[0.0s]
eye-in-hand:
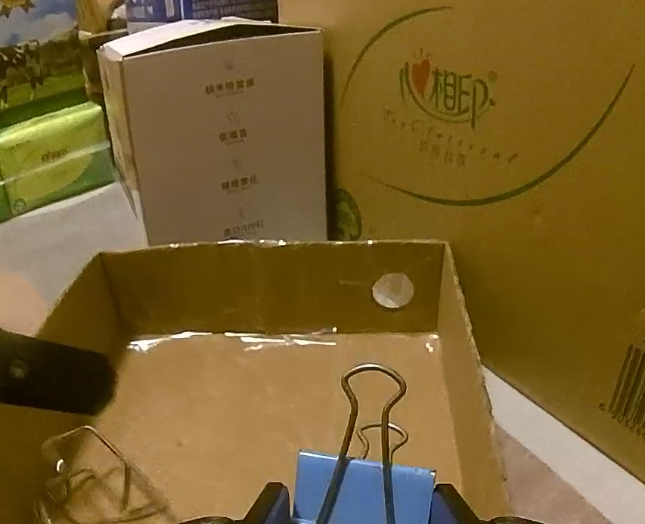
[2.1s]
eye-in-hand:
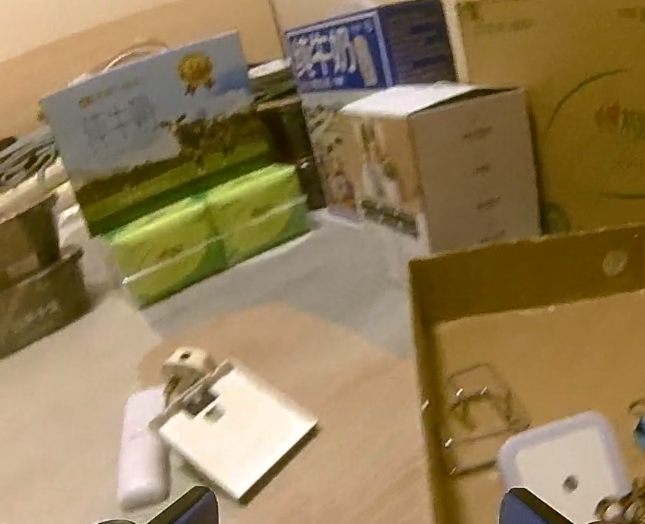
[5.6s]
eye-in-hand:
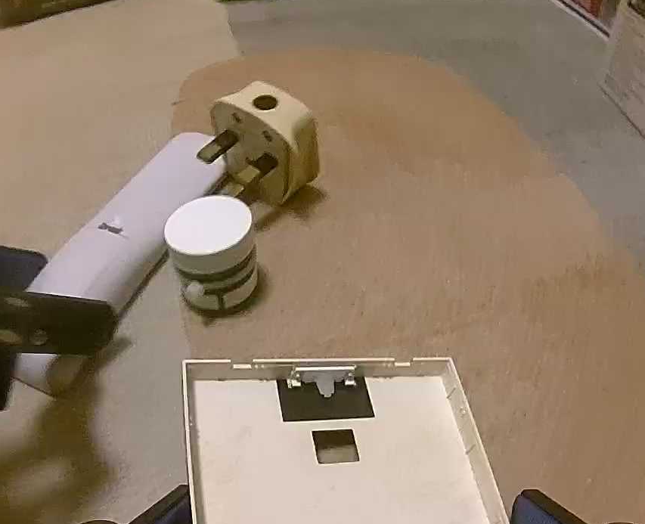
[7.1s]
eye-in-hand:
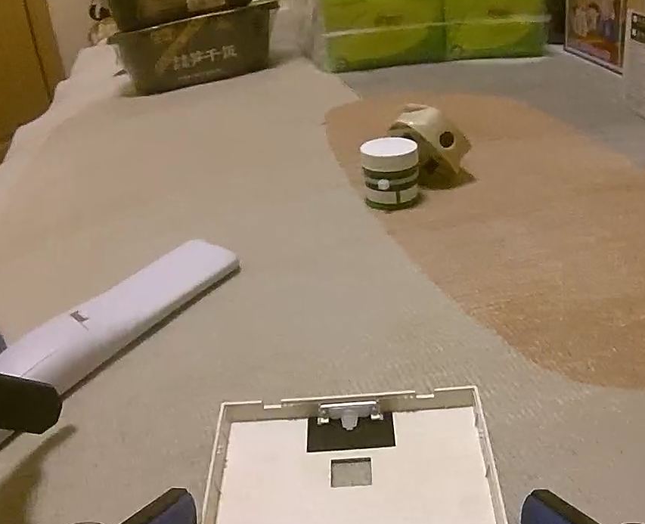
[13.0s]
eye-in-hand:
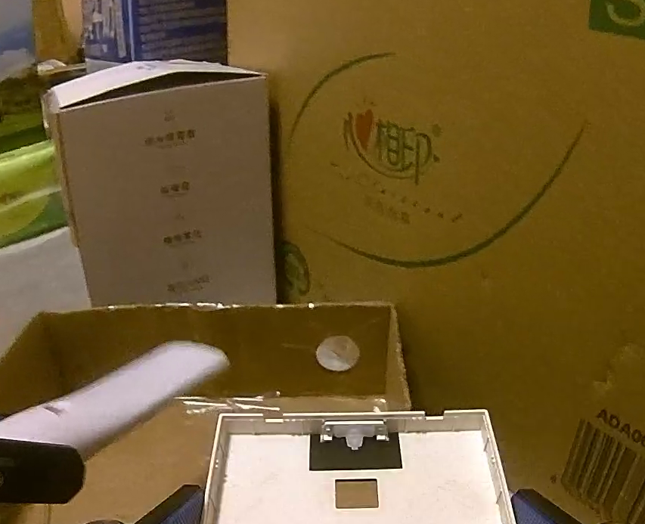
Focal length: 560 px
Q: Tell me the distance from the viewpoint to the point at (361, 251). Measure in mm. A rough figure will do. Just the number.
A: 321
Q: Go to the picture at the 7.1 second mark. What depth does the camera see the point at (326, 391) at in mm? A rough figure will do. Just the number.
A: 198
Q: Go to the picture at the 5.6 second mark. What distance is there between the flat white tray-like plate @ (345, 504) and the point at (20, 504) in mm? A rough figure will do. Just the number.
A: 108
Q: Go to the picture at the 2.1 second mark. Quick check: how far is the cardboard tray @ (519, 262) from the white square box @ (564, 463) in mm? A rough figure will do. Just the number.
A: 230
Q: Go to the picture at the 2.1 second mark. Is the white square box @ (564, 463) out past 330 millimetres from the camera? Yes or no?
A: no
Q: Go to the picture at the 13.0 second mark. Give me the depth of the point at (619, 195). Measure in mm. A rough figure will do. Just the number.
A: 179
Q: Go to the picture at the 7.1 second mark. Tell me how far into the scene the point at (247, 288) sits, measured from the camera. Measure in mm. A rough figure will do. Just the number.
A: 260
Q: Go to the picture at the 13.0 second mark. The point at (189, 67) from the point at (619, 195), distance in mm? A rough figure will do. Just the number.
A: 272
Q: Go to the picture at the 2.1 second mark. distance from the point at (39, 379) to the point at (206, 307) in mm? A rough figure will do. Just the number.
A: 216
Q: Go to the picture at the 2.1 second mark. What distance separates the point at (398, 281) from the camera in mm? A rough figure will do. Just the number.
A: 570
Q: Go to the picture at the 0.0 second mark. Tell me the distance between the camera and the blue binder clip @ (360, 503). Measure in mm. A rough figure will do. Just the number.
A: 129
